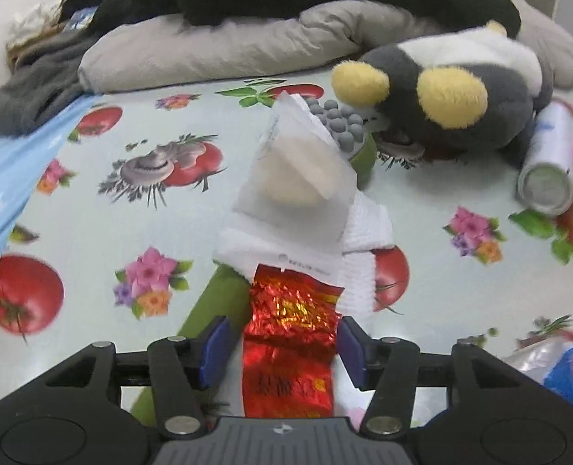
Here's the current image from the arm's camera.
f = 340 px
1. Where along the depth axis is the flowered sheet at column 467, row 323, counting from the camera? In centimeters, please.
About 19.7 cm.
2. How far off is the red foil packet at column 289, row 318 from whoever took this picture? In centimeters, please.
Roughly 16.0 cm from the viewpoint.
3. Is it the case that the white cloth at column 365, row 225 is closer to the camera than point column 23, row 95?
yes
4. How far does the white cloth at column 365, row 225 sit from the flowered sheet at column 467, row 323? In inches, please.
Best guess: 3.9 in.
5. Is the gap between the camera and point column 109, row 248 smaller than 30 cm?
yes
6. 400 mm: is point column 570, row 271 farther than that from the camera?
no
